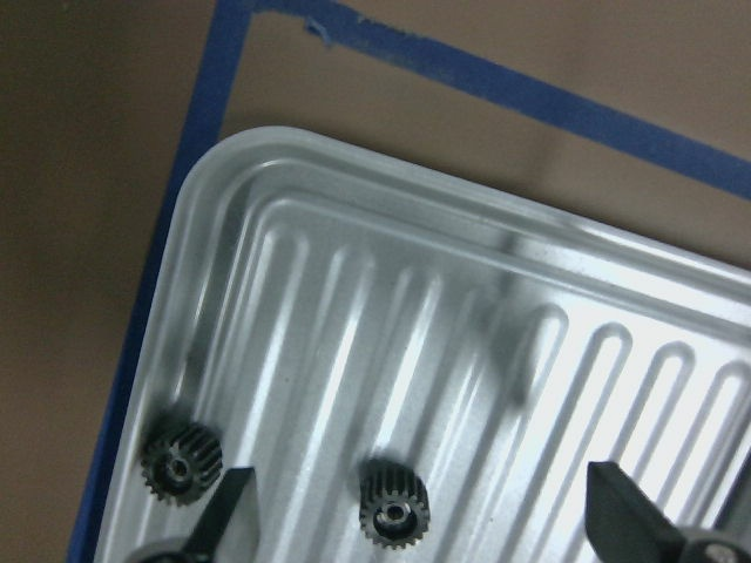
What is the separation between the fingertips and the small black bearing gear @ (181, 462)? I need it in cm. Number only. 7.0
